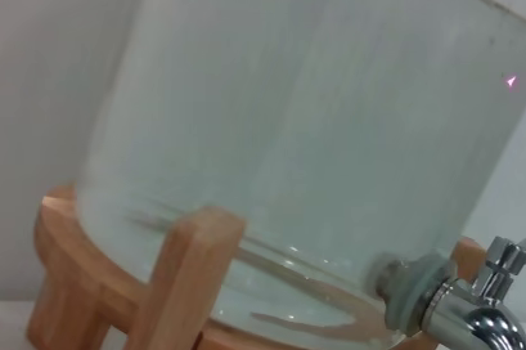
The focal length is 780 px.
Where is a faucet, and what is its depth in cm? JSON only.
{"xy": [464, 315], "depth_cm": 26.6}
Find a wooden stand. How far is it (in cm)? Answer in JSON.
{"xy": [88, 296], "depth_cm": 25.0}
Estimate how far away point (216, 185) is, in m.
0.27
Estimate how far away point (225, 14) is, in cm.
25.0
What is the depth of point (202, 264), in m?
0.22
